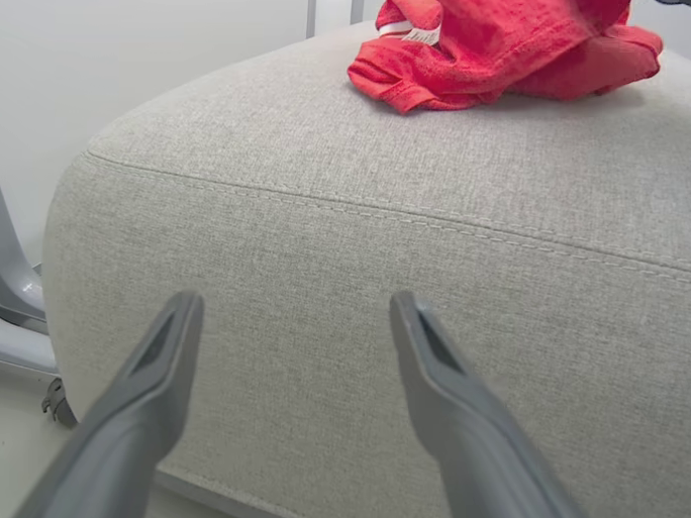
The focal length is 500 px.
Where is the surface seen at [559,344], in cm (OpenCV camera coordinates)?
(9.2, 3.7, 21.6)

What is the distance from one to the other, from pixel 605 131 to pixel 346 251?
0.16 meters

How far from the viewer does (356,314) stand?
0.24 m

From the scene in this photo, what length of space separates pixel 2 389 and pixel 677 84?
709mm

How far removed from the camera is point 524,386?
0.732 feet

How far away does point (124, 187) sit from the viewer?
27.2 cm

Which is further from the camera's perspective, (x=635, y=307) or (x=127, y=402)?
(x=635, y=307)

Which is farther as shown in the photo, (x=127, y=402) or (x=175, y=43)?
(x=175, y=43)

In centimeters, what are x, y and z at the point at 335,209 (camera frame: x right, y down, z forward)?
(-0.5, -2.4, 24.1)

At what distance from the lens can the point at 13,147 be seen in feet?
1.78

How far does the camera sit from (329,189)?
9.70 inches

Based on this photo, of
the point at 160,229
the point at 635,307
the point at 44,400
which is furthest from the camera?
the point at 44,400

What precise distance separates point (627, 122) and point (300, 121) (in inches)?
7.23

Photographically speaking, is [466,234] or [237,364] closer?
[466,234]

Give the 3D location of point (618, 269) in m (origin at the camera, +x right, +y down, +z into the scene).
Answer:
(0.115, 0.004, 0.214)

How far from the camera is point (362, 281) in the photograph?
234 millimetres

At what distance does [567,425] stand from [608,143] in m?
0.14

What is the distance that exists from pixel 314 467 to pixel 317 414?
4.3 centimetres

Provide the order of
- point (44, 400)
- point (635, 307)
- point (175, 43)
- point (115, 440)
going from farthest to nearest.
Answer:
point (175, 43), point (44, 400), point (635, 307), point (115, 440)

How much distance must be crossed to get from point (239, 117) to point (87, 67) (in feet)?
1.52

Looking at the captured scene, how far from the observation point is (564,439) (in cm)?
22.6

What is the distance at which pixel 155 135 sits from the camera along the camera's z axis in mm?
289

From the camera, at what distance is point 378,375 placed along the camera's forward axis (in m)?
0.24
